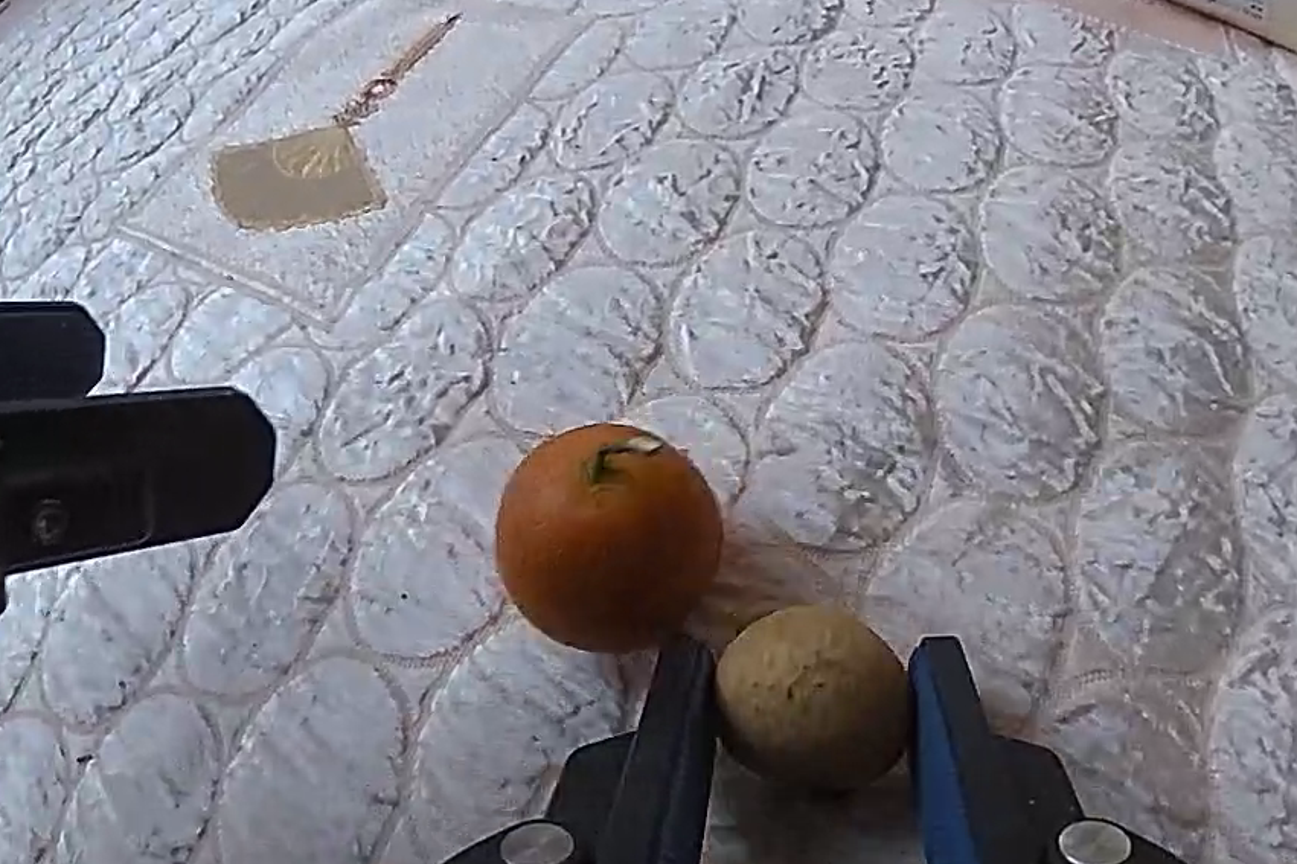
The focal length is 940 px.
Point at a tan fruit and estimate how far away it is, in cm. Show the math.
Pixel: (814, 697)
Edges: (799, 603), (828, 795)
Span in pixels = √((828 - 799)² + (795 - 603)²) = 194 px
True span ≈ 2.4 cm
Depth = focal length · true span / span in pixels = 940 · 2.4 / 194 = 11.6 cm
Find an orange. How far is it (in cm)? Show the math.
Pixel: (613, 535)
Edges: (505, 484), (705, 594)
Span in pixels = √((705 - 505)² + (594 - 484)²) = 228 px
True span ≈ 3.2 cm
Depth = focal length · true span / span in pixels = 940 · 3.2 / 228 = 13.2 cm
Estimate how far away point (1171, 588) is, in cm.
13.9
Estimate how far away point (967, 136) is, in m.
0.213
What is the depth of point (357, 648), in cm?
13.9
